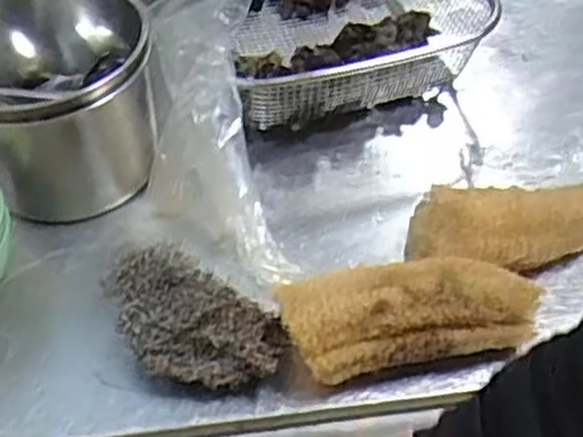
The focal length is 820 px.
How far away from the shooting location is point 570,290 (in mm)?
555

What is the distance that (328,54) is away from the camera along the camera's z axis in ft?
2.34

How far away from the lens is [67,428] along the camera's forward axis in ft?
1.64

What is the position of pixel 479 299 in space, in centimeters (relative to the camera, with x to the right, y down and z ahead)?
(11.0, 4.7, 48.8)

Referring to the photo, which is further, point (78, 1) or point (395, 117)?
point (395, 117)

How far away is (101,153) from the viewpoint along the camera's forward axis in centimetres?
59.7

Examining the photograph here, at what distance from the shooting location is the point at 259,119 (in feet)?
2.14

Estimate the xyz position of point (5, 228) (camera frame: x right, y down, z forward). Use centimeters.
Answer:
(-19.4, 0.7, 55.1)

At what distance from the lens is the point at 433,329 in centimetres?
48.5

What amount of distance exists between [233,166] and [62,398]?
19.1 centimetres

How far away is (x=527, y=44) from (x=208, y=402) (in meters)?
0.44

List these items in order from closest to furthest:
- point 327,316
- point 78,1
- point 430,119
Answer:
point 327,316, point 78,1, point 430,119

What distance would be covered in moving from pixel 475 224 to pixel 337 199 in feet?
0.43

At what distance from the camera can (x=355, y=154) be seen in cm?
65.9

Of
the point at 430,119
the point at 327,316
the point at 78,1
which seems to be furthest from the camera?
the point at 430,119

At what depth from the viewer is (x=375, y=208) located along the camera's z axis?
616mm

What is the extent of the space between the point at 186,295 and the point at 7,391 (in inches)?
5.27

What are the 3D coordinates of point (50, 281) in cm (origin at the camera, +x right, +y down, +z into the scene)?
(-17.2, 4.5, 58.1)

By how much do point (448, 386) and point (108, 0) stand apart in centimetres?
36.9

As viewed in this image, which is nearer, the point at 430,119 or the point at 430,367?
the point at 430,367

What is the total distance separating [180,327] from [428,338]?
147 millimetres

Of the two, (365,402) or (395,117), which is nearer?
(365,402)

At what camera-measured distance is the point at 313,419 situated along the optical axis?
0.50 m
